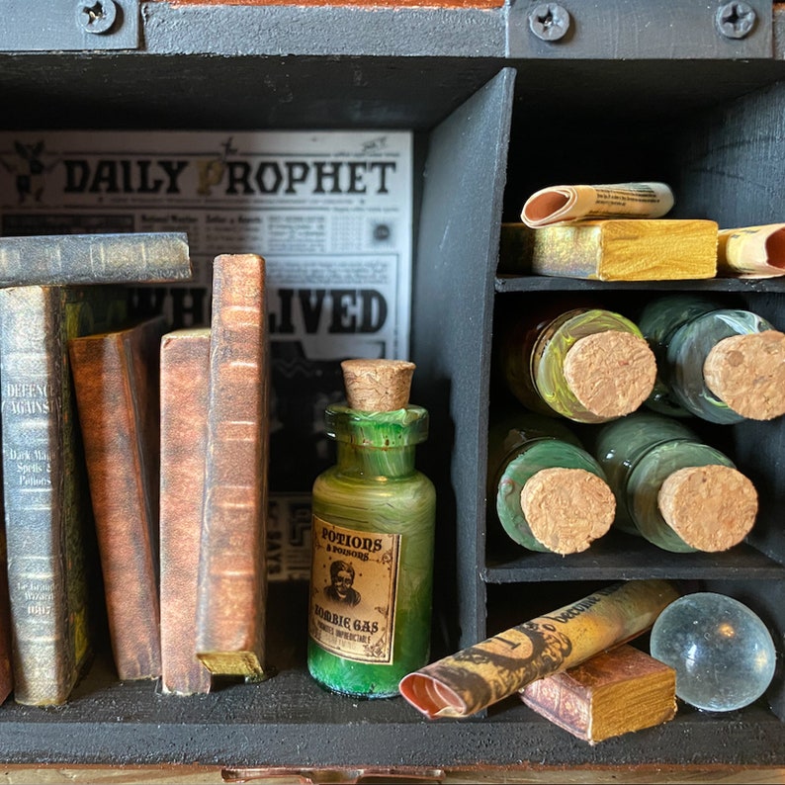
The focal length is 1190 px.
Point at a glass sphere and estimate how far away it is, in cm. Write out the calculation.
Location: (715, 651)
Opposite edges: (666, 607), (762, 693)
Size in pixels = √((762 - 666)² + (693 - 607)²) = 129 px
Real size ≈ 1.7 cm
Depth = focal length · real size / size in pixels = 1190 · 1.7 / 129 = 15.7 cm
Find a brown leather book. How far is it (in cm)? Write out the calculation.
Location: (235, 474)
Opposite edges: (229, 672), (241, 254)
Size in pixels = √((241 - 229)² + (672 - 254)²) = 418 px
Real size ≈ 5.1 cm
Depth = focal length · real size / size in pixels = 1190 · 5.1 / 418 = 14.5 cm
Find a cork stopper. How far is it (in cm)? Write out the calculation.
Location: (709, 506)
Opposite edges: (657, 494), (754, 516)
Size in pixels = √((754 - 657)² + (516 - 494)²) = 99 px
Real size ≈ 1.2 cm
Depth = focal length · real size / size in pixels = 1190 · 1.2 / 99 = 14.4 cm
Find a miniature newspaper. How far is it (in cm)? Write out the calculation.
Location: (596, 203)
Opposite edges: (523, 209), (671, 197)
Size in pixels = √((671 - 523)² + (209 - 197)²) = 148 px
Real size ≈ 1.8 cm
Depth = focal length · real size / size in pixels = 1190 · 1.8 / 148 = 14.5 cm
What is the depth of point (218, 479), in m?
0.14
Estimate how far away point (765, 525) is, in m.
0.16
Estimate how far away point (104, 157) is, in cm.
19.6
